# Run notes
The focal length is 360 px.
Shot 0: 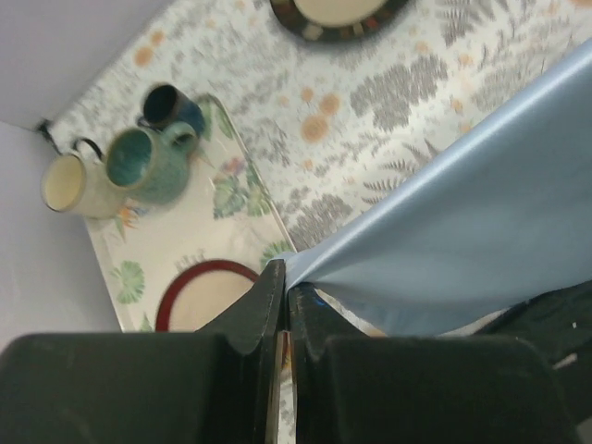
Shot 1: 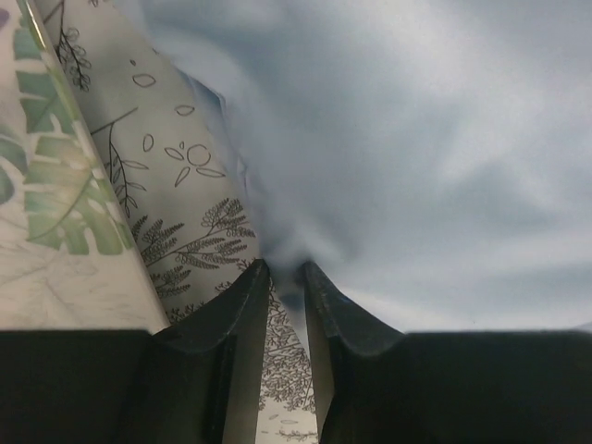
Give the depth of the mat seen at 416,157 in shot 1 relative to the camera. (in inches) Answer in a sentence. The depth is 5.1 inches.
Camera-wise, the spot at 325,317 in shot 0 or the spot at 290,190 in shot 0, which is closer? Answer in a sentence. It looks like the spot at 325,317 in shot 0 is nearer.
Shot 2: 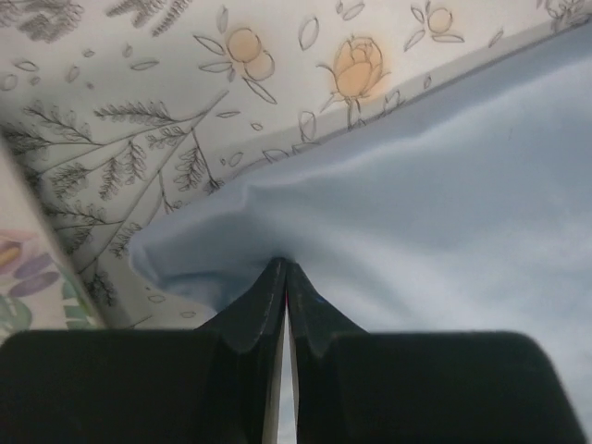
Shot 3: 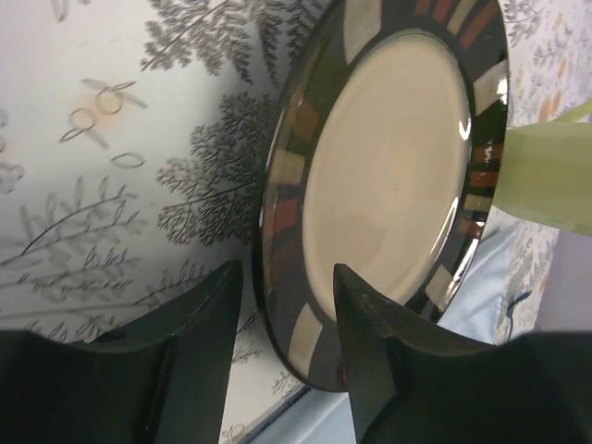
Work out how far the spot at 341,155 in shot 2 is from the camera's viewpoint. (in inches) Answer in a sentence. The spot at 341,155 in shot 2 sits about 5.2 inches away.
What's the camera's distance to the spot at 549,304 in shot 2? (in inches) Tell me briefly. 6.5 inches.
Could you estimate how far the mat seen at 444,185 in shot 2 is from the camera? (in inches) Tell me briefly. Approximately 5.5 inches.
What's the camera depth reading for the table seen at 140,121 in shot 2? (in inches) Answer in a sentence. It's about 4.9 inches away.
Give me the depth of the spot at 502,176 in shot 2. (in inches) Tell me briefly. Looks like 5.5 inches.
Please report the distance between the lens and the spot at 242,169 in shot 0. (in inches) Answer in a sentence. That's 21.3 inches.
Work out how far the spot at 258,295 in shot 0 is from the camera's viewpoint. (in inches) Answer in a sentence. I'd estimate 4.1 inches.
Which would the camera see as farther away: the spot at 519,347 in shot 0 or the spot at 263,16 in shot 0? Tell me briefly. the spot at 263,16 in shot 0
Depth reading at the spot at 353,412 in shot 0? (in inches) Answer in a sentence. The camera is 1.2 inches from the spot at 353,412 in shot 0.
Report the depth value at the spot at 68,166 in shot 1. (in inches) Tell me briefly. 4.9 inches from the camera.
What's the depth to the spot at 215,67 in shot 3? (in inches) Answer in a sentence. I'd estimate 4.8 inches.
